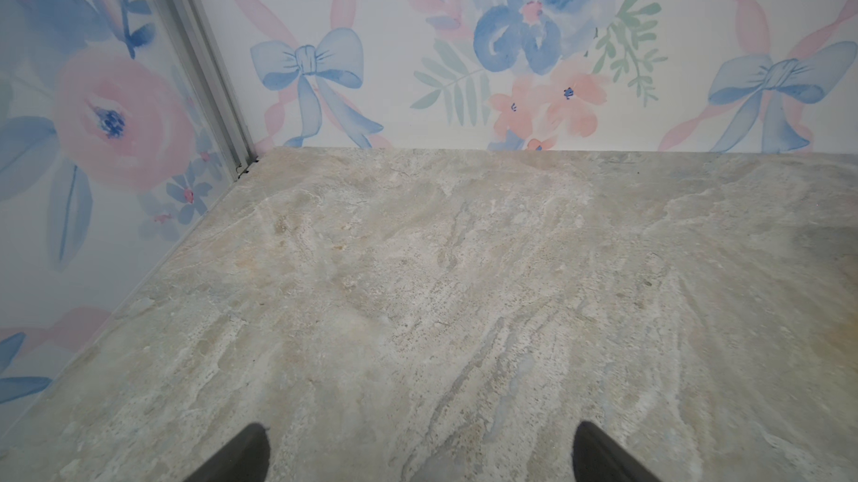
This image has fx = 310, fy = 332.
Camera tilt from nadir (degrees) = 50
